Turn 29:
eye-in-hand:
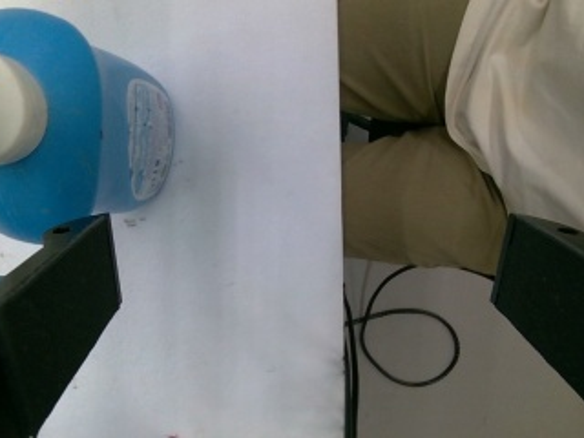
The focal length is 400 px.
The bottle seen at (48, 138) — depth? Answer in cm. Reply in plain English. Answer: Seen from the camera, the bottle seen at (48, 138) lies at a depth of 12 centimetres.
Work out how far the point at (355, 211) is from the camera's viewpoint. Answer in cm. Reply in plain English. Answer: Seen from the camera, the point at (355, 211) lies at a depth of 47 centimetres.
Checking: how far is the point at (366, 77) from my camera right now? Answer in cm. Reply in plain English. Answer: The distance from the camera to the point at (366, 77) comes out to 45 centimetres.
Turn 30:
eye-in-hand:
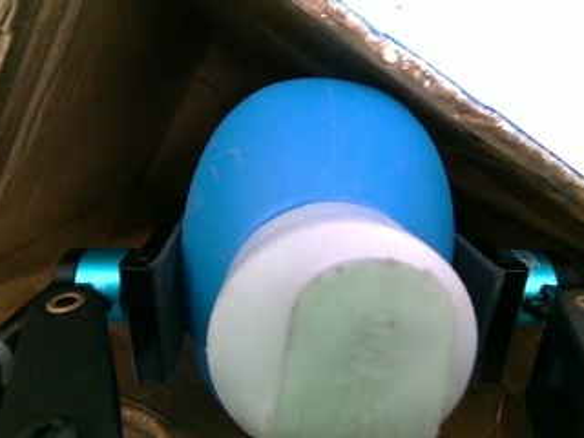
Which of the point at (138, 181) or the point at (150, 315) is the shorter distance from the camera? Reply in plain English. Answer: Of the point at (150, 315) and the point at (138, 181), the one nearer the lens is the point at (150, 315).
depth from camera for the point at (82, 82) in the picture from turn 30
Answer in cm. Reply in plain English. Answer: From where the picture was taken, the point at (82, 82) in the picture from turn 30 is about 10 centimetres away.
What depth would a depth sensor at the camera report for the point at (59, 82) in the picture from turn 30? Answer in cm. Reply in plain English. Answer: From where the picture was taken, the point at (59, 82) in the picture from turn 30 is about 9 centimetres away.
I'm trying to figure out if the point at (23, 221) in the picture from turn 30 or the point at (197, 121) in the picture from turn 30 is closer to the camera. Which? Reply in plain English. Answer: Of the point at (23, 221) in the picture from turn 30 and the point at (197, 121) in the picture from turn 30, the one in front from the camera's view is the point at (23, 221) in the picture from turn 30.
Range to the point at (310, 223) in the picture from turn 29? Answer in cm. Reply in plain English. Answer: The point at (310, 223) in the picture from turn 29 appears at a camera distance of 31 centimetres.
